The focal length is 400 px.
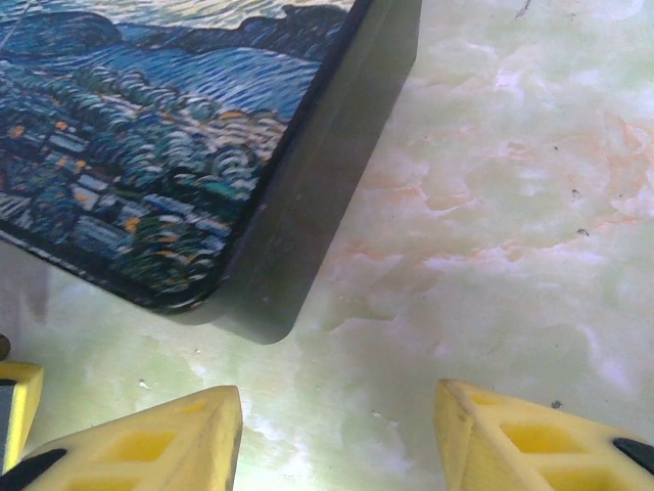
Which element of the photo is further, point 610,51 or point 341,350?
point 610,51

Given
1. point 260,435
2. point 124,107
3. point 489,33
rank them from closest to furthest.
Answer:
point 124,107 → point 260,435 → point 489,33

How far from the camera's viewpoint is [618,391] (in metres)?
0.146

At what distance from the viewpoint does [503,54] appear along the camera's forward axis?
20.3 cm

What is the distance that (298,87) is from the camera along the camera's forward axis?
107mm

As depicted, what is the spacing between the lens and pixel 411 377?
15.7 centimetres

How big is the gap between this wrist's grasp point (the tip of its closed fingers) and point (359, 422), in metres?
0.069

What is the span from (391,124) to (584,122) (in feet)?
0.293

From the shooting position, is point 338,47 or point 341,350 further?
point 341,350

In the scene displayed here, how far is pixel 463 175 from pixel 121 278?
0.487 ft

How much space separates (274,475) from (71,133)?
13.6cm

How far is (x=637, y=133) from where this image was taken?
0.179 meters

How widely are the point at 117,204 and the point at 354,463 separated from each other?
122 mm

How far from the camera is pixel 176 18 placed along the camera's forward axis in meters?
0.119

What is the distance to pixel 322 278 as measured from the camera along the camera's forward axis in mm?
175

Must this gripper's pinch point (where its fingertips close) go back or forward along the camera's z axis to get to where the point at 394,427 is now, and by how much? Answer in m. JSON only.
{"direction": "forward", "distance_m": 0.058}

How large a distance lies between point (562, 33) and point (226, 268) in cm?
21.5

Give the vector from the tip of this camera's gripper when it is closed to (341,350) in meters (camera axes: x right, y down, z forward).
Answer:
(0.003, 0.006, 0.071)

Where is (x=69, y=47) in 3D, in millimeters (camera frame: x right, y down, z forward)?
(-80, -61, 121)

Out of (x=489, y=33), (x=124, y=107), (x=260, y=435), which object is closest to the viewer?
(x=124, y=107)

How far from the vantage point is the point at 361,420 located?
15.3 cm

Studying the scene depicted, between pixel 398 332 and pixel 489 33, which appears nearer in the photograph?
pixel 398 332

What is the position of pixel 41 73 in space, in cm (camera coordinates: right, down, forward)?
(-8.7, -5.2, 11.9)

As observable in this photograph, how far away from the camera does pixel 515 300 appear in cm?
16.2

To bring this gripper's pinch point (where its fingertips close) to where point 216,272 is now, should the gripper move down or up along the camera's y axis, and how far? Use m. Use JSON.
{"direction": "up", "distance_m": 0.030}

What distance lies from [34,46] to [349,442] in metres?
0.172

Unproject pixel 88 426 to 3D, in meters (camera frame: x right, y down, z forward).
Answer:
(-0.102, 0.076, 0.166)
